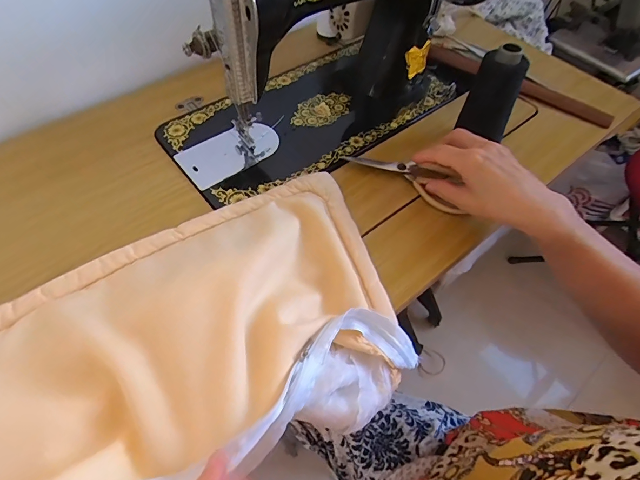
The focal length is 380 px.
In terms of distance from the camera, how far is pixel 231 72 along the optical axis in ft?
1.200

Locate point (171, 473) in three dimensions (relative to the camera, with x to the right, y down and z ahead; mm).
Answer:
(-86, 135, 220)

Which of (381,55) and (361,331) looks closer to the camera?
(361,331)

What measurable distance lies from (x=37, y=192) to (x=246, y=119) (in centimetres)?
22.2

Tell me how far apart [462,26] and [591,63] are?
0.971 ft

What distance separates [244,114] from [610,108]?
0.542 m

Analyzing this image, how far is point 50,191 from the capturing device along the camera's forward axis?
0.382 meters

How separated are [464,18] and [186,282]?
2.052 feet

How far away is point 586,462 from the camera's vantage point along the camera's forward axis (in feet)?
0.723

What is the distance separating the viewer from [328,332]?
271 millimetres

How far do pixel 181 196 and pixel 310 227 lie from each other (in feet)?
0.476

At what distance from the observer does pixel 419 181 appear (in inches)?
16.46

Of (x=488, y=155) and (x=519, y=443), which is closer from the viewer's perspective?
(x=519, y=443)

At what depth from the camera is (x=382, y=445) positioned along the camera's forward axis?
493 millimetres

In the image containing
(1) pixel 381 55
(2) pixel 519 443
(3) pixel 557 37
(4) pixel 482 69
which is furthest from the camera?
(3) pixel 557 37

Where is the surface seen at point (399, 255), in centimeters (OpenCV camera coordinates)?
(7.8, 1.6, 37.6)

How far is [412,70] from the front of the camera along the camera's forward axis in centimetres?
49.8

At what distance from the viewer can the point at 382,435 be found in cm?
50.0

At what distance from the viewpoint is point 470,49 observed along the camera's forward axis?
1.869ft

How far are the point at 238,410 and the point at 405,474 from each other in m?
0.309

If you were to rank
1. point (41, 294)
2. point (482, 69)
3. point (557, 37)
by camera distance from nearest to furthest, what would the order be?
point (41, 294), point (482, 69), point (557, 37)

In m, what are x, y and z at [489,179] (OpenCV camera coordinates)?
(0.153, -0.055, 0.345)
